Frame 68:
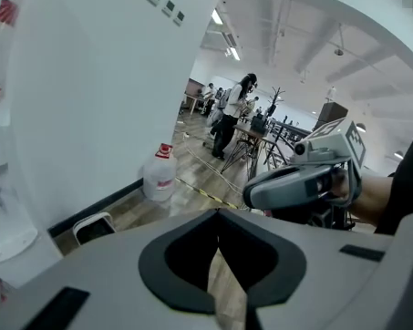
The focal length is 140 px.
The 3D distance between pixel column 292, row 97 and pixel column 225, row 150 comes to 9.9 ft.
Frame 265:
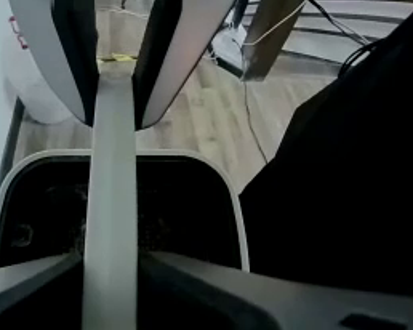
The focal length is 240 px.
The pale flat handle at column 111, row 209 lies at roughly 0.3 ft from the camera.
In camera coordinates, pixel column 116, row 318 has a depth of 0.3 ft.
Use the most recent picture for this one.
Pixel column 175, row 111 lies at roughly 4.0 ft from the camera.
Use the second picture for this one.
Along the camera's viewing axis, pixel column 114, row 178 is 0.4 ft out.
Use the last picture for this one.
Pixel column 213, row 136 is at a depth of 4.0 ft.
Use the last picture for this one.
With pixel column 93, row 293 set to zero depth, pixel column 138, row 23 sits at 4.6 ft.
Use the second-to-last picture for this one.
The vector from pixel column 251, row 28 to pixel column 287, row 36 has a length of 3.4 ft.
